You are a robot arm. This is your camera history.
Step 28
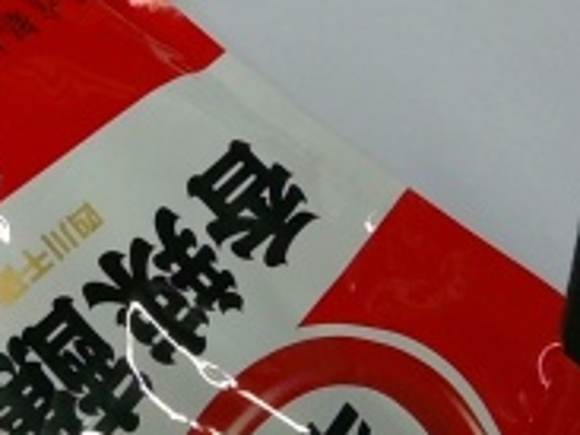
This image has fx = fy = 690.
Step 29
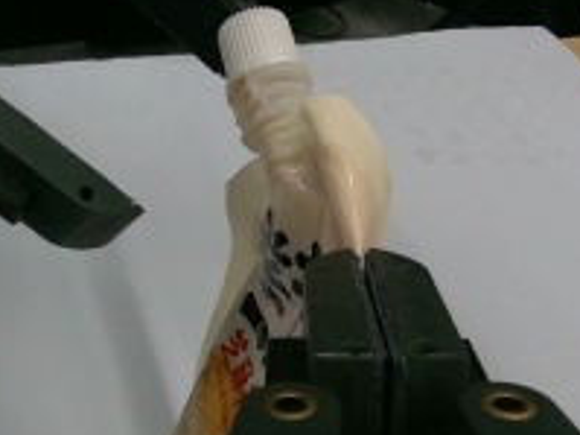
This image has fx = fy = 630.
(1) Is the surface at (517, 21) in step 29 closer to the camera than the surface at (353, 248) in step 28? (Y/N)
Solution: N
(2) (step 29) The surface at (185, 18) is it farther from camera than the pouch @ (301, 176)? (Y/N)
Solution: Y
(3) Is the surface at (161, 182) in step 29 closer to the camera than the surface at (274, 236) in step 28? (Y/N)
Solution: N
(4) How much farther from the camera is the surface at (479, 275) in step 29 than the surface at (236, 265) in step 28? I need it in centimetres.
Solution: 16.1
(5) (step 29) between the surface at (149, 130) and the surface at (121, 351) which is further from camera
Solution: surface at (149, 130)
